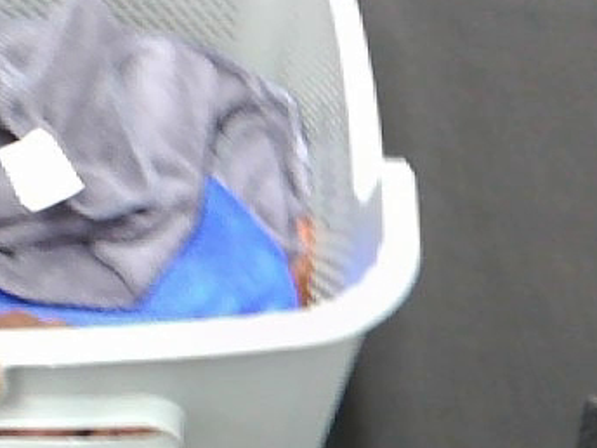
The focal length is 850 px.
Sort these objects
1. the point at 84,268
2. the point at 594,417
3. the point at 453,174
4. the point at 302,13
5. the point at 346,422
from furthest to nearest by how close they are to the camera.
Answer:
the point at 453,174 > the point at 302,13 > the point at 346,422 > the point at 84,268 > the point at 594,417

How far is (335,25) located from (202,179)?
10.2 cm

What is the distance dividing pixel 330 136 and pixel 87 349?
231 millimetres

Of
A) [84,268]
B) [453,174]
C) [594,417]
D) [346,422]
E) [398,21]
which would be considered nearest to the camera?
[594,417]

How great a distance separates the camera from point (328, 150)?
1.408 feet

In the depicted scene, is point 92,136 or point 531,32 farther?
point 531,32

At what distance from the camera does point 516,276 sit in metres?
0.528

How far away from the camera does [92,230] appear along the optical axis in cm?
39.7

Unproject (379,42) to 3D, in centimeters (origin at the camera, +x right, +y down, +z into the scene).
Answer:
(6.3, -14.3, 68.5)

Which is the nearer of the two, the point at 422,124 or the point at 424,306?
the point at 424,306

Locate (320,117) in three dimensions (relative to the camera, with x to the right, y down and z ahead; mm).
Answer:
(11, -56, 456)

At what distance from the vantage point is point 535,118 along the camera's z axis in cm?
64.2

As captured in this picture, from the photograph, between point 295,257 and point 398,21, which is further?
point 398,21

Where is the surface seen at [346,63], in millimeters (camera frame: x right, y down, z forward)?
(21, -72, 386)

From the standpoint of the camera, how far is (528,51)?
70.4cm

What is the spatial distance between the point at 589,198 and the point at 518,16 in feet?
0.718

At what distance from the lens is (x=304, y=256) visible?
0.454m

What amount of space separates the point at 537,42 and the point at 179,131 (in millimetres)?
387

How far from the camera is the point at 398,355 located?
0.474 metres

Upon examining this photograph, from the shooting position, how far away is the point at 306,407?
27.9cm

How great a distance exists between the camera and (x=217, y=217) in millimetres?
446

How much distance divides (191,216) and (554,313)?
22.9 centimetres

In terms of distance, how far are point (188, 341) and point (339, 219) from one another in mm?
166
